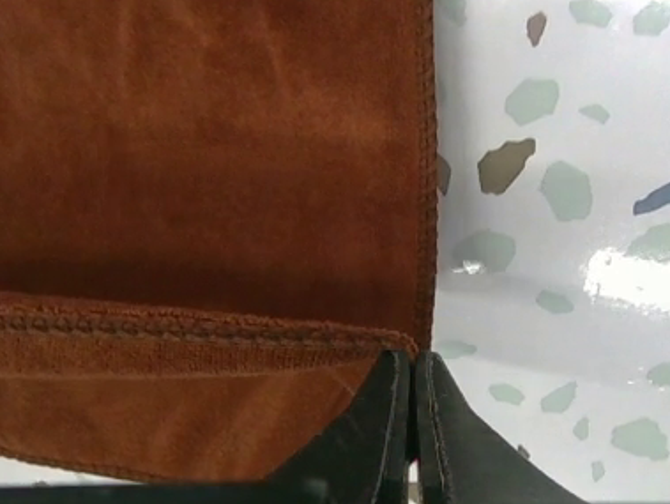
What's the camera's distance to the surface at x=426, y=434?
Around 9.7 centimetres
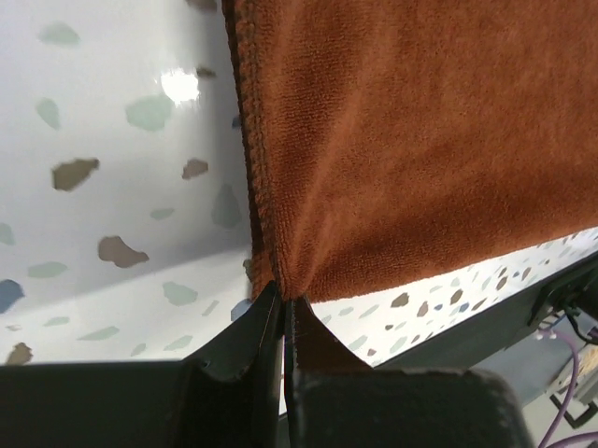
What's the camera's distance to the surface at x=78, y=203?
Around 12.0 centimetres
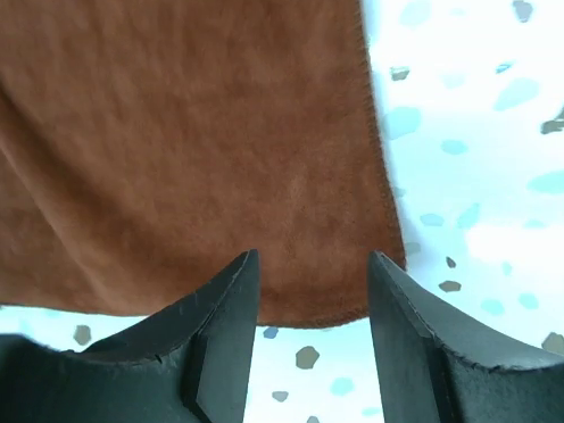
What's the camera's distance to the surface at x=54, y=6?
Around 24.5 centimetres
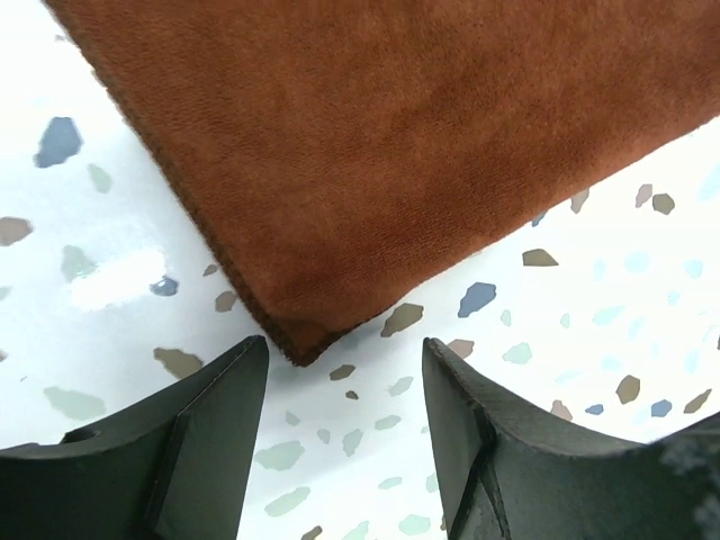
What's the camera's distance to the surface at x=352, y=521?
Around 20.5 centimetres
